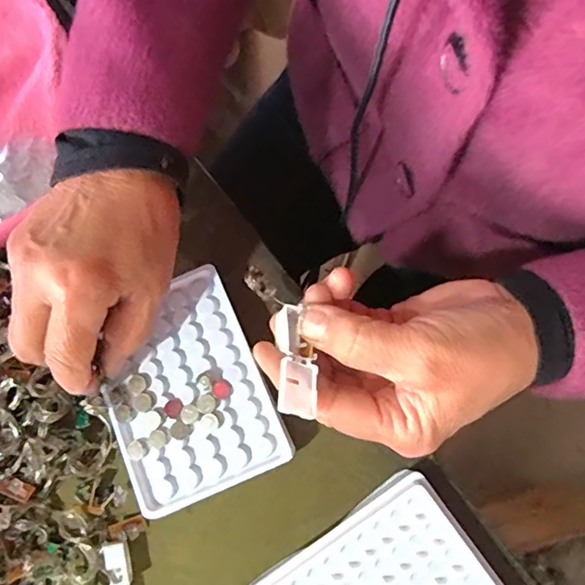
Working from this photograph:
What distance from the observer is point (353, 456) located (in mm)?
321

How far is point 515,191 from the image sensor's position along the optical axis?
0.305m

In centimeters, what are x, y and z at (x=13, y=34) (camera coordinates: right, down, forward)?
(-23.1, -21.3, 41.0)

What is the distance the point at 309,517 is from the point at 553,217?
0.226 meters

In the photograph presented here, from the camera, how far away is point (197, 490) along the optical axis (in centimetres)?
29.3

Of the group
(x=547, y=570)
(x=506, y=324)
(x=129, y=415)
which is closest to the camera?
(x=506, y=324)

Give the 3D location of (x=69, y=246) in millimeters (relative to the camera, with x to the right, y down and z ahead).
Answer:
(-107, -22, 236)

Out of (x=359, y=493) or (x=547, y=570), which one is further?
(x=547, y=570)

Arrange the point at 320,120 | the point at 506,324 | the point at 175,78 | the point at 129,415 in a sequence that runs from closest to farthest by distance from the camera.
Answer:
1. the point at 506,324
2. the point at 175,78
3. the point at 129,415
4. the point at 320,120

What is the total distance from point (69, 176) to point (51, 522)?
21.9 cm

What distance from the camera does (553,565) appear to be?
2.657 ft

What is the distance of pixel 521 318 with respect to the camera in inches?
9.37

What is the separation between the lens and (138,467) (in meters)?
0.294

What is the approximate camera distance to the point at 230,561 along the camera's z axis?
0.304 metres

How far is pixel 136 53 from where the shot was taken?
0.849 feet

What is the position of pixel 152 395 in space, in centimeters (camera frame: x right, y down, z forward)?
(-8.6, 6.4, 30.4)

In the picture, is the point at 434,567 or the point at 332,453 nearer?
the point at 434,567

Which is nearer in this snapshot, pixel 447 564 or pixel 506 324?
pixel 506 324

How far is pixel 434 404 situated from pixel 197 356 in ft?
0.472

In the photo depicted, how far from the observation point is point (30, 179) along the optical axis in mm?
364

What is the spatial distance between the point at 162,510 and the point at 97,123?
21.9 cm

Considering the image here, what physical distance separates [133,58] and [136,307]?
0.424 feet

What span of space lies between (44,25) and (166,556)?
16.24 inches
